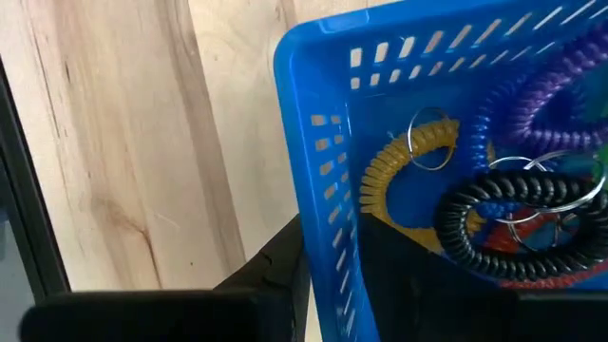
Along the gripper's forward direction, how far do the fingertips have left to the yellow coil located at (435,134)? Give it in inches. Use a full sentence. Projected onto the approach axis, the distance from the fingertips to the yellow coil located at (435,134) comes to 0.8 in.
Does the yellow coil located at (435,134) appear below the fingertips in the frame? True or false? False.
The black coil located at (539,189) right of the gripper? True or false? True
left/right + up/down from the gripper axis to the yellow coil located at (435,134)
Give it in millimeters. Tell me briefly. The gripper should go 37 mm right and 28 mm up.
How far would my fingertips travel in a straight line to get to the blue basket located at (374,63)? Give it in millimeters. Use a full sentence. From the end effector fingertips to the blue basket located at (374,63) it is 55 mm.
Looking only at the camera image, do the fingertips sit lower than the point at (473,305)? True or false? False.
